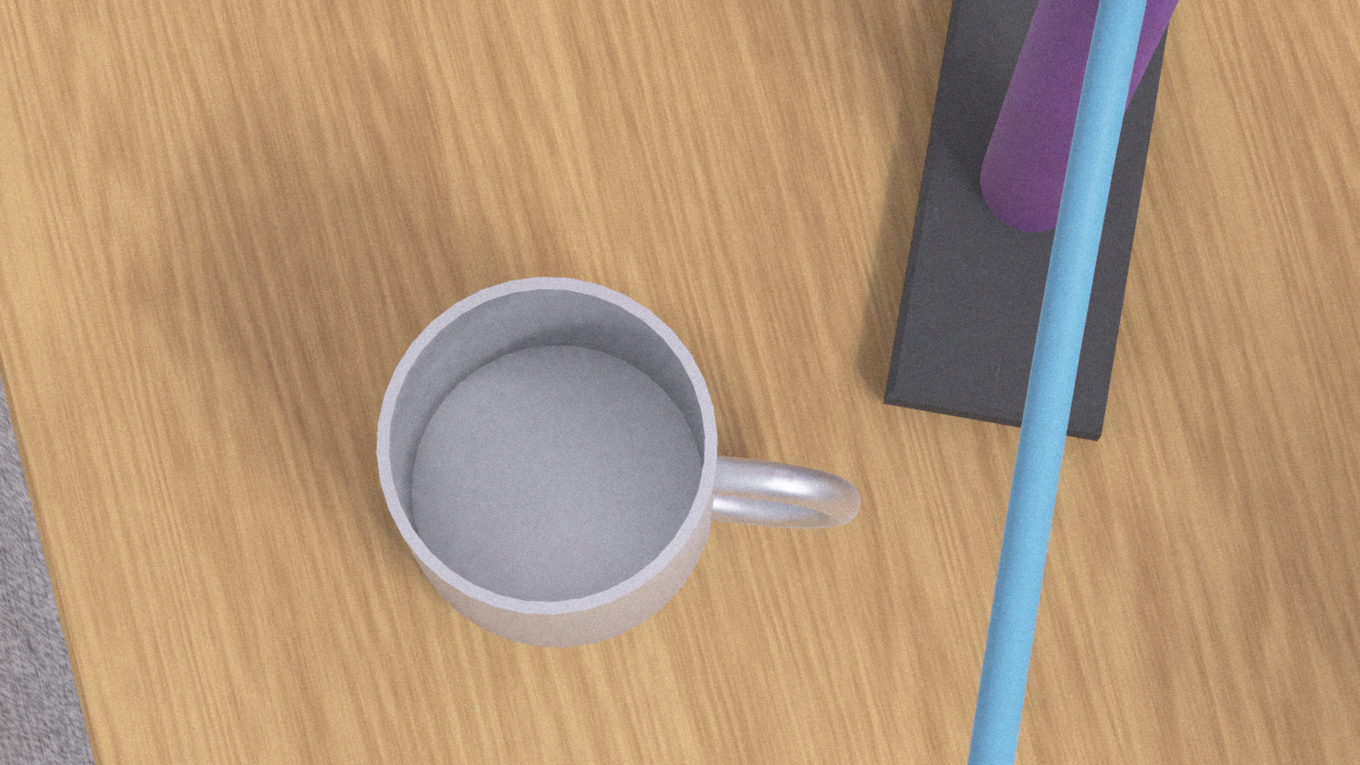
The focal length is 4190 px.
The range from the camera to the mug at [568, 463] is 110 centimetres.
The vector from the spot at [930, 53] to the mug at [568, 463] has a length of 15 centimetres.
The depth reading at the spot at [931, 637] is 109 centimetres.
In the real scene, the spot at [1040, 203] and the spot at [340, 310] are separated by 19 centimetres, point to point.
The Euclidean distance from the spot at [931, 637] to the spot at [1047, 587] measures 3 centimetres.
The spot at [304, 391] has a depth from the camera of 110 centimetres.
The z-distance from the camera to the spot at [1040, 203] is 106 centimetres.
